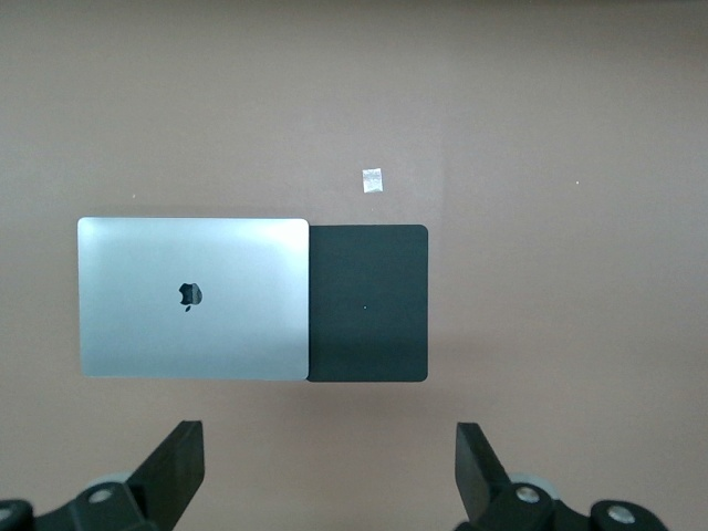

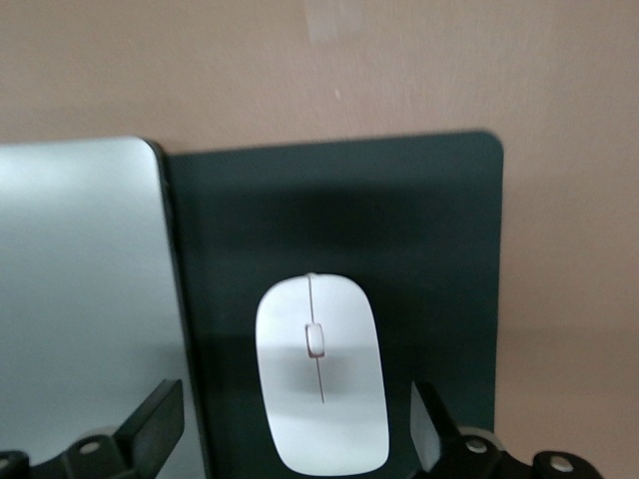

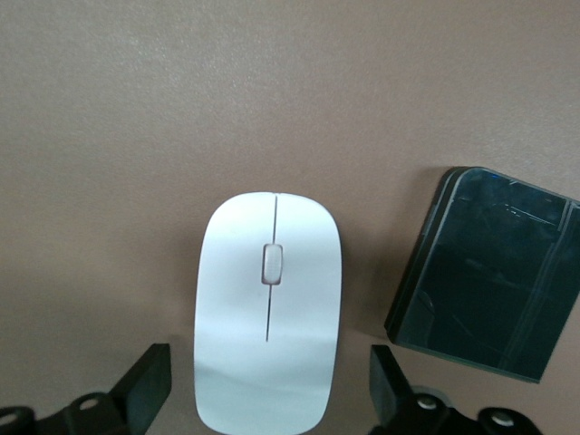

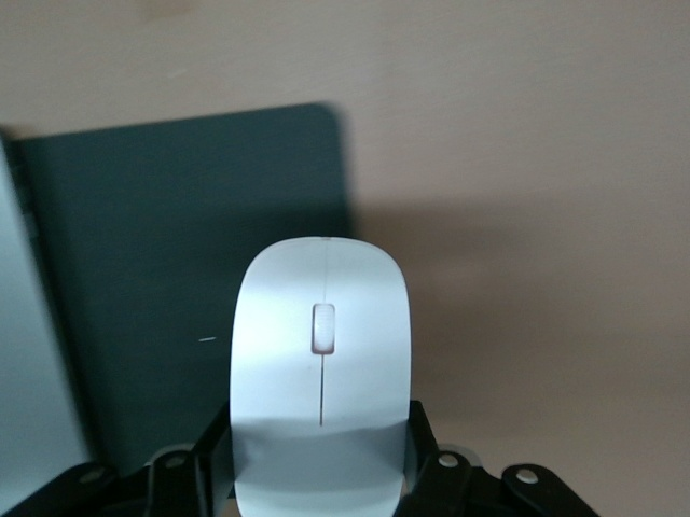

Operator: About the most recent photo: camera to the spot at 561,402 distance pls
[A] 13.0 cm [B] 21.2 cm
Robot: [B] 21.2 cm
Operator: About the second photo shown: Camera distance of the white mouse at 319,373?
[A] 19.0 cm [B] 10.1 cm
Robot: [A] 19.0 cm
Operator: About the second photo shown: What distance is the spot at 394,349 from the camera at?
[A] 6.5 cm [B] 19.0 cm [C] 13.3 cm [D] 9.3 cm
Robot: [B] 19.0 cm
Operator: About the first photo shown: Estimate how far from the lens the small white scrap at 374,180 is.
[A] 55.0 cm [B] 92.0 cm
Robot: [A] 55.0 cm
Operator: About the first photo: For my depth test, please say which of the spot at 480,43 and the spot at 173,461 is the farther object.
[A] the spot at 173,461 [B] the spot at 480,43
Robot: [B] the spot at 480,43
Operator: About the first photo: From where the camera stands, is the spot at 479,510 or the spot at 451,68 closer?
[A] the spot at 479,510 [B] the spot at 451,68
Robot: [A] the spot at 479,510
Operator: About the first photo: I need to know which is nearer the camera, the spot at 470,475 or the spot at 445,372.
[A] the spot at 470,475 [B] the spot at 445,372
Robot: [A] the spot at 470,475
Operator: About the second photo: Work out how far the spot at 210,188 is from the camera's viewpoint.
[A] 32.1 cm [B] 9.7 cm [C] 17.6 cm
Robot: [C] 17.6 cm
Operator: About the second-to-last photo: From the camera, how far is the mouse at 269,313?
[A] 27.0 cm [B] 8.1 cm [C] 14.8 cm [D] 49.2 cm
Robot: [C] 14.8 cm
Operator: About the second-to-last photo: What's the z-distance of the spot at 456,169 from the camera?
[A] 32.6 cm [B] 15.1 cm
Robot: [B] 15.1 cm
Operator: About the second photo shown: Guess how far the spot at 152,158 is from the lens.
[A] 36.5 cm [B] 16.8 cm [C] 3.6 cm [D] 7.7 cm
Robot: [B] 16.8 cm
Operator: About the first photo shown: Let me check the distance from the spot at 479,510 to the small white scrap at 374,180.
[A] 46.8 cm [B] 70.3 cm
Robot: [A] 46.8 cm
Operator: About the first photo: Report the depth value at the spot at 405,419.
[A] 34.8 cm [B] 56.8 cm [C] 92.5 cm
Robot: [B] 56.8 cm
